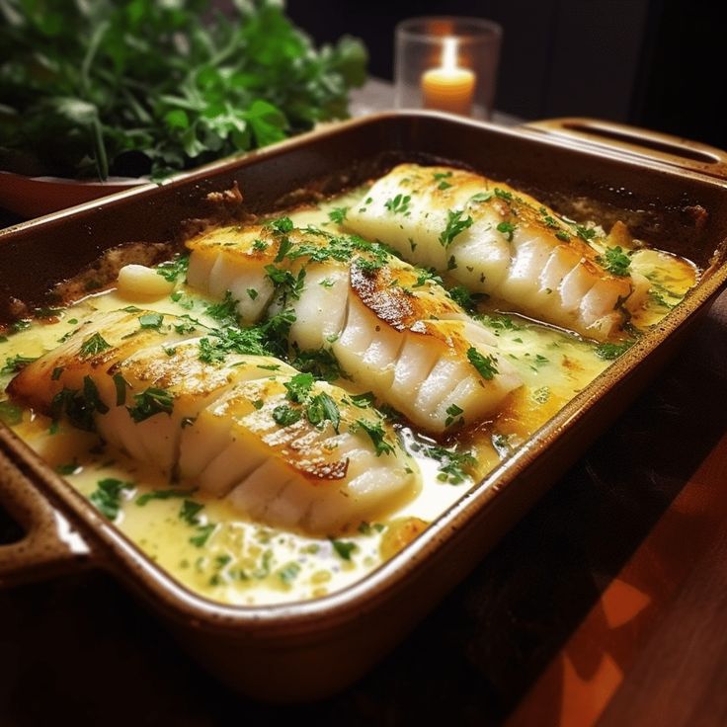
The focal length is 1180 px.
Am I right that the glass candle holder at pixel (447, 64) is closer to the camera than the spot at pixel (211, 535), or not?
no

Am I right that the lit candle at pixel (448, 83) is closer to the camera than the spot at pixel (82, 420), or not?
no

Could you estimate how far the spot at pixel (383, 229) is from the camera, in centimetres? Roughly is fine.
62

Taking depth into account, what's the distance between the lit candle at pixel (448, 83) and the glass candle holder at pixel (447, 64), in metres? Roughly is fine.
0.03

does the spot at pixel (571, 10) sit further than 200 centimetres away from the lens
no

